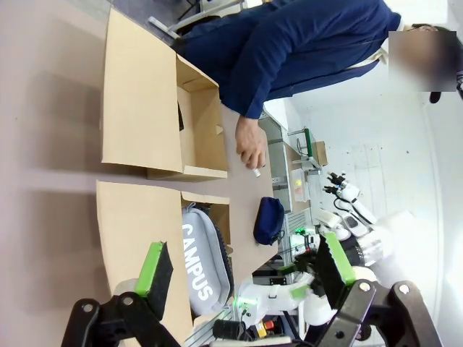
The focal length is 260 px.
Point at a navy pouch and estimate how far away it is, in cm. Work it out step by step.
Pixel: (270, 215)
Edges: (256, 218), (282, 224)
Span in pixels = sqrt((282 - 256)^2 + (224 - 218)^2) = 27 px
True span: about 10.6 cm
Depth = focal length * true span / span in pixels = 260 * 10.6 / 27 = 102.1 cm
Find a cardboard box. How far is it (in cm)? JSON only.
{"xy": [139, 216], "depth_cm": 31.9}
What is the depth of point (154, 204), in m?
0.36
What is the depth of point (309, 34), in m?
0.60
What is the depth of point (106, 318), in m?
0.08
